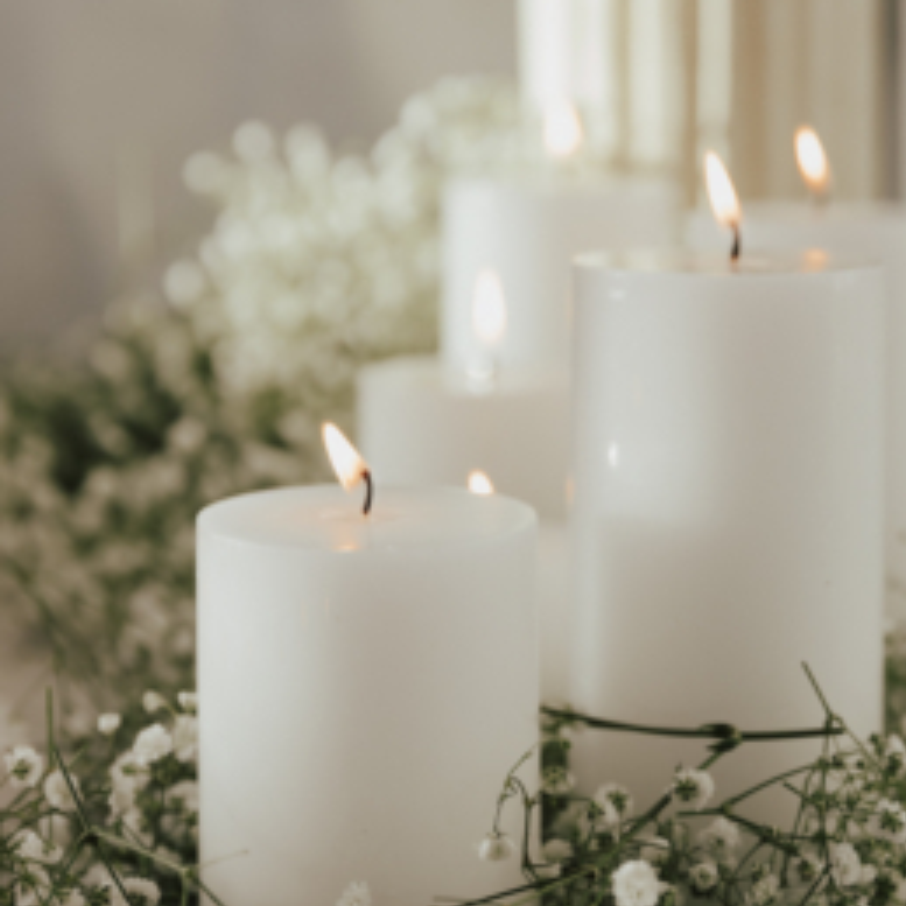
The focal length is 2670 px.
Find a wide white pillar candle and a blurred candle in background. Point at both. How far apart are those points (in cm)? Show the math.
Wide white pillar candle: at (725, 505), depth ≈ 60.7 cm
Blurred candle in background: at (540, 243), depth ≈ 78.3 cm
Offset in the image plane ≈ 7.6 cm
Depth offset = 78.3 − 60.7 = 17.6 cm
Straight-line distance = √(offset in the image plane² + depth offset²) = √(7.6² + 17.6²) = 19.2 cm
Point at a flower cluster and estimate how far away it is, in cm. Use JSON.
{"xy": [334, 239], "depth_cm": 100.3}
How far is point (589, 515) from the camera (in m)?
0.62
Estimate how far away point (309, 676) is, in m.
0.57
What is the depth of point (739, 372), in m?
0.60
